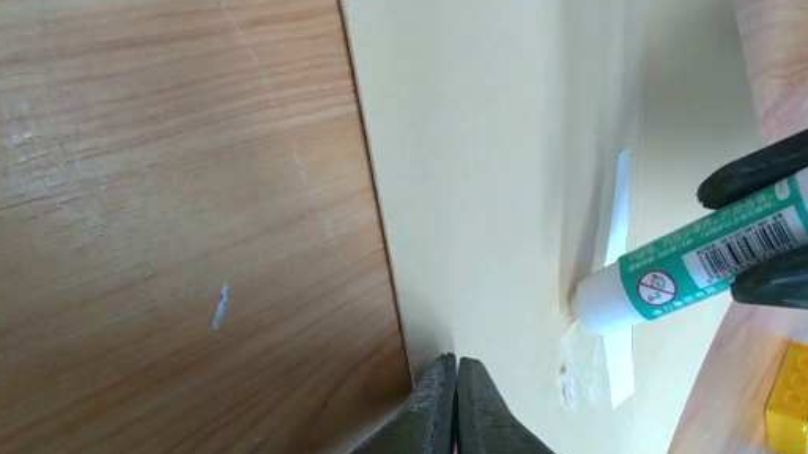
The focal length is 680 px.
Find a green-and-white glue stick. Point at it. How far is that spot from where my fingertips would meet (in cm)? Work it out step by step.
Where the fingertips would meet: at (453, 373), depth: about 14.9 cm
Green-and-white glue stick: at (681, 270), depth: about 16.8 cm
Ahead = object depth - fingertip depth = 16.8 - 14.9 = 1.9 cm
Right of the fingertips: about 5.6 cm
Down from the fingertips: about -2.3 cm
Straight-line distance = sqrt(ahead^2 + right^2 + down^2) = sqrt(1.9^2 + 5.6^2 + (-2.3)^2) = 6.3 cm
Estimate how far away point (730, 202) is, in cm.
16.7
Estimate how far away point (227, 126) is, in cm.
9.5
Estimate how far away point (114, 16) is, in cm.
8.0
